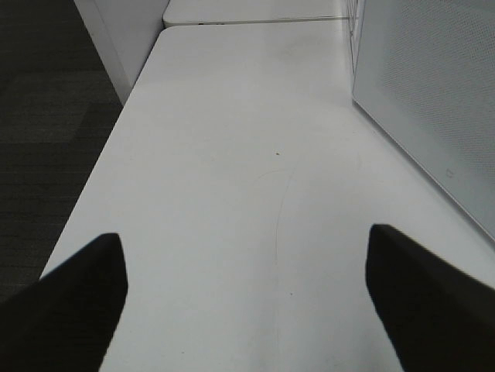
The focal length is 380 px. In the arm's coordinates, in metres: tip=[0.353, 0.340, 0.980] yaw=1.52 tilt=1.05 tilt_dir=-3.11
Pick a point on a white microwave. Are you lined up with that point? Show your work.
White microwave: pixel (423, 53)
Where the gripper would land if it went straight down: below the image
Offset right in the image ≈ 0.157 m
Offset up in the image ≈ 0.267 m
Image right, in the arm's axes = (cos(yaw), sin(yaw)) = (cos(1.52), sin(1.52)) = (0.051, 0.999)
Image up, in the arm's axes = (-sin(yaw), cos(yaw)) = (-0.999, 0.051)
Move = offset right × image right + offset up × image up = 0.157 × (0.051, 0.999) + 0.267 × (-0.999, 0.051) = (-0.259, 0.170) m
Goal = tip + move = (0.353, 0.340) + (-0.259, 0.170) = (0.094, 0.510) m
Length of the move = √((-0.259)² + 0.170²) = 0.310 m
Lined up (within 0.02 m)? 0.310 ≥ 0.02, so no
